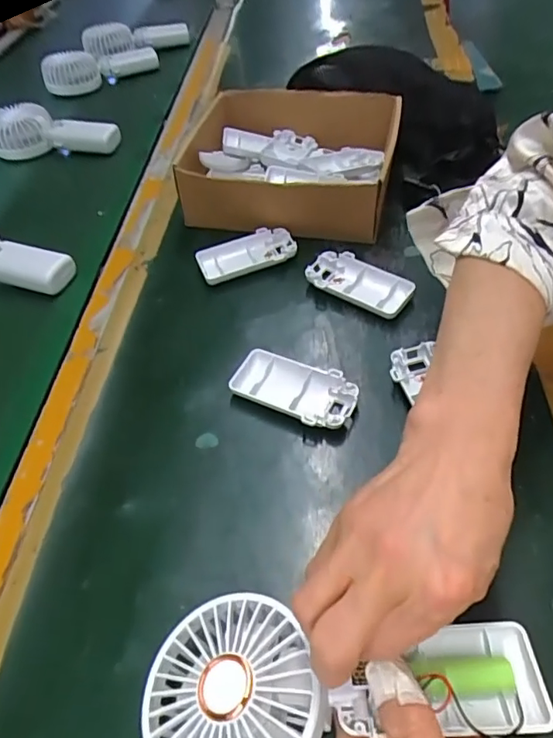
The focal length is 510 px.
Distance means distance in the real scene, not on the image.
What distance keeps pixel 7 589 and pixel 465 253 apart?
1.151ft

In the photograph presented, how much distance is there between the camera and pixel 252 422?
1.278 ft

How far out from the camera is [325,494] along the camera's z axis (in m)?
0.343

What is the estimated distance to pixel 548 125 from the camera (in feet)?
0.932

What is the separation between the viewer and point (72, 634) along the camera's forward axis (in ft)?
0.977

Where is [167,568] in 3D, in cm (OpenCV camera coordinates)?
(-6.9, 12.7, 32.2)

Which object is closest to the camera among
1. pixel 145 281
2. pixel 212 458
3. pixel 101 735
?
pixel 101 735

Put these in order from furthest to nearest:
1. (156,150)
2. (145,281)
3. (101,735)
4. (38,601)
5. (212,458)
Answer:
(156,150) > (145,281) > (212,458) > (38,601) > (101,735)

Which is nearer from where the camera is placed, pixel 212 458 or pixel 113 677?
pixel 113 677

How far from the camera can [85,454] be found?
14.46 inches

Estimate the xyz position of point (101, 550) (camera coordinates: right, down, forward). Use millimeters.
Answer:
(-113, 117, 328)

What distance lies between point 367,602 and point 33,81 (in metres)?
0.962

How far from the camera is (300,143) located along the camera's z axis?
0.627 metres

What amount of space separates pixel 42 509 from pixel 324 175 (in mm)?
402

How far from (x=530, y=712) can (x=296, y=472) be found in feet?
0.601

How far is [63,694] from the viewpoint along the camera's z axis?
0.279m

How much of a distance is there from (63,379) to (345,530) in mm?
300

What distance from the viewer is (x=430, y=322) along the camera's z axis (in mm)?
435

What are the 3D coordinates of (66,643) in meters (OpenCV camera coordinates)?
(-0.122, 0.159, 0.295)

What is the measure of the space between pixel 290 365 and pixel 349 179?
0.247 metres

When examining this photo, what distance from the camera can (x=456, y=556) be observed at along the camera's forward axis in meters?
0.200

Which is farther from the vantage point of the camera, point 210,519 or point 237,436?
point 237,436

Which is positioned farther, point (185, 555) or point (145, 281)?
point (145, 281)
